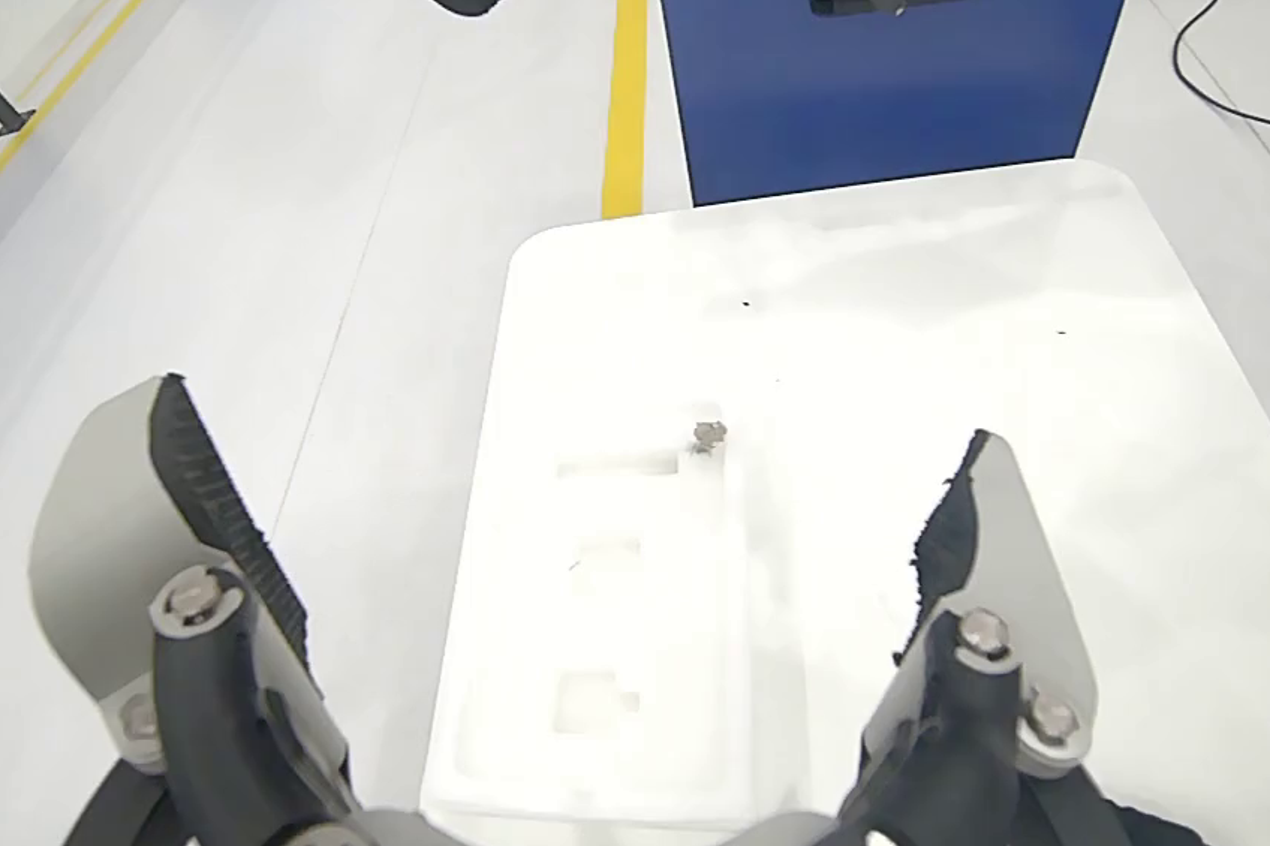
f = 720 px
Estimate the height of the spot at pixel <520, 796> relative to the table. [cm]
Measured up from the table, the spot at pixel <520, 796> is at 3.3 cm.
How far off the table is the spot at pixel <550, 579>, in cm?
The spot at pixel <550, 579> is 2.9 cm above the table.
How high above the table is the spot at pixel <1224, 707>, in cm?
Relative to the table, the height of the spot at pixel <1224, 707> is 0.0 cm.
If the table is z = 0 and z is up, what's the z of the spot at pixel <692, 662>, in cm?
Measured up from the table, the spot at pixel <692, 662> is at 3.5 cm.
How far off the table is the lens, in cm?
The lens's height over the table is 48.8 cm.
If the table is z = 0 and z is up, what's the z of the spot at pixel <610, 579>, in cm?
Measured up from the table, the spot at pixel <610, 579> is at 2.9 cm.
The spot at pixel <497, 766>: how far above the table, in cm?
Measured up from the table, the spot at pixel <497, 766> is at 3.1 cm.
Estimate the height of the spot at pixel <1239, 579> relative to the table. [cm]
Measured up from the table, the spot at pixel <1239, 579> is at 0.0 cm.
